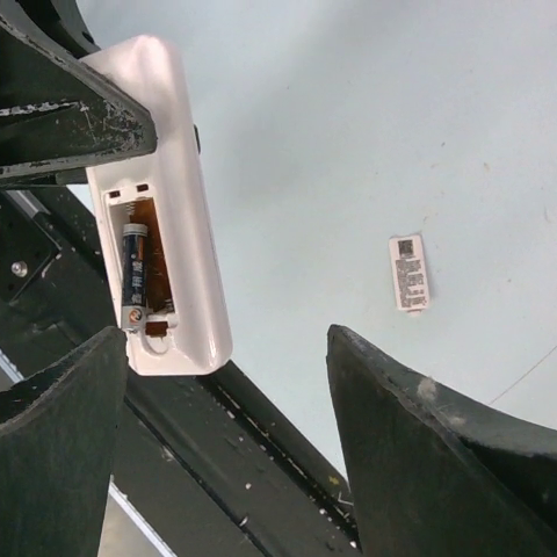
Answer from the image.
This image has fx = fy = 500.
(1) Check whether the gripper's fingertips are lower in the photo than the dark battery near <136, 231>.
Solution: yes
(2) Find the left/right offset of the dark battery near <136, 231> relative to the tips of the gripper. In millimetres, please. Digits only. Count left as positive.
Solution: 36
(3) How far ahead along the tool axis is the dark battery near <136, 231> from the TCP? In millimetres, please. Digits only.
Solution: 58
